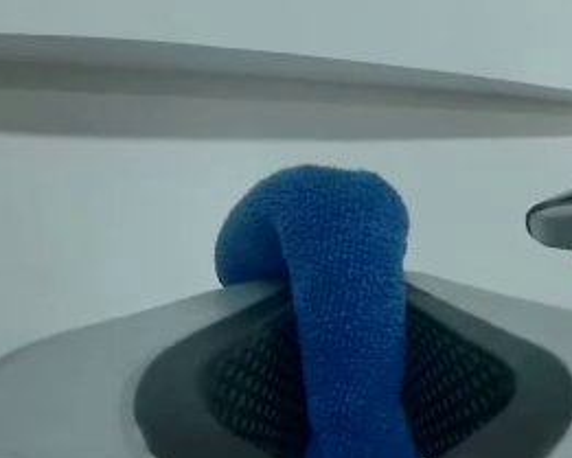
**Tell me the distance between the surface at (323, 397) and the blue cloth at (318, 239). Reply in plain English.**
The blue cloth at (318, 239) lies at a distance from the surface at (323, 397) of about 4.3 cm.

